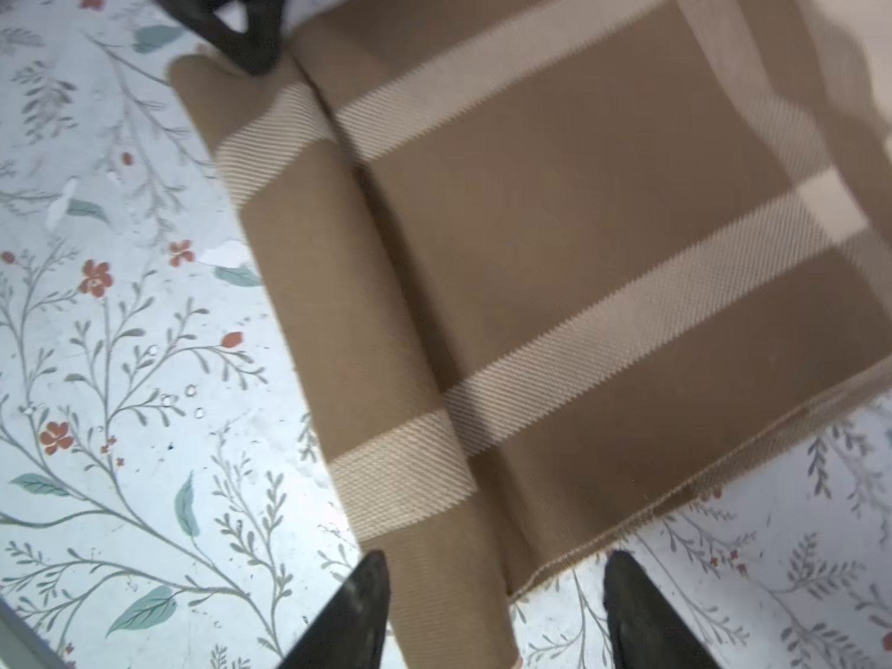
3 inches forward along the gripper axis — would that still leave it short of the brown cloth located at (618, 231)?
yes
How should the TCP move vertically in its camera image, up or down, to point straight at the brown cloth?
up
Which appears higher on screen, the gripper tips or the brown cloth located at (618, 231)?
the brown cloth located at (618, 231)
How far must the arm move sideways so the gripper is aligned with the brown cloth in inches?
right: 2.3 inches
